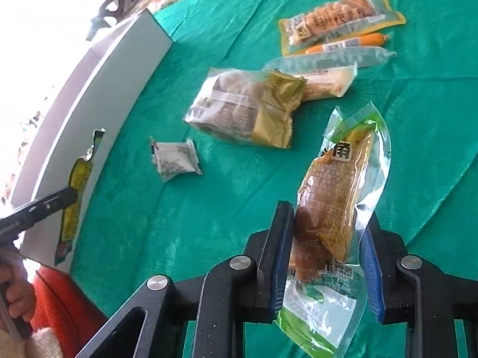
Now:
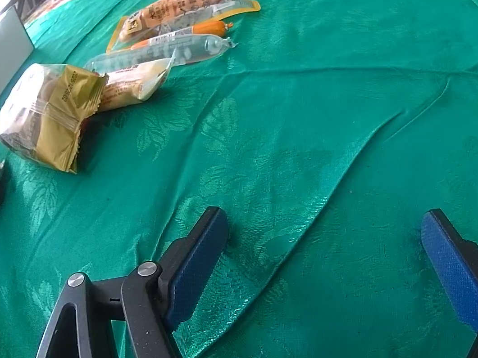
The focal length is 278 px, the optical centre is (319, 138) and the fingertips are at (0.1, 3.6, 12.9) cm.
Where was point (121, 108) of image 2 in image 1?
[313, 100]
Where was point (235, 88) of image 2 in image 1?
[404, 90]
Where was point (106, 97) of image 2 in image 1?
[304, 94]
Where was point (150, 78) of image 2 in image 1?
[344, 82]
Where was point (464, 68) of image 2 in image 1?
out of view
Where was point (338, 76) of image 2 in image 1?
[471, 83]
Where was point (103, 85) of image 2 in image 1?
[304, 86]
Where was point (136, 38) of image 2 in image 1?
[307, 43]
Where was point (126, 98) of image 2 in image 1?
[322, 95]
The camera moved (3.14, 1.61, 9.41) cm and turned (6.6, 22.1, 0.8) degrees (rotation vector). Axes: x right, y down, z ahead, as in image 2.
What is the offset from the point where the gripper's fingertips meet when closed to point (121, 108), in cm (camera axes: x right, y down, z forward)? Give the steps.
In image 1: (313, 100)
Lens distortion: too large to triangulate
Estimated depth ≈ 16.4 cm
Right of the camera ≈ -14.4 cm
Down from the camera ≈ -2.2 cm
Offset = (right, down, depth) - fingertips = (-14.4, -2.2, 16.4) - (0.1, 3.6, 12.9) = (-14.5, -5.8, 3.5) cm
Would closing now pinch that exact spot? no
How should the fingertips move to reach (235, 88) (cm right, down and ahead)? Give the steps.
In image 1: (404, 90)
Lens distortion: too large to triangulate
Estimated depth ≈ 17.0 cm
Right of the camera ≈ -5.4 cm
Down from the camera ≈ -3.2 cm
Offset = (right, down, depth) - fingertips = (-5.4, -3.2, 17.0) - (0.1, 3.6, 12.9) = (-5.5, -6.8, 4.1) cm
Would closing now pinch that exact spot? no
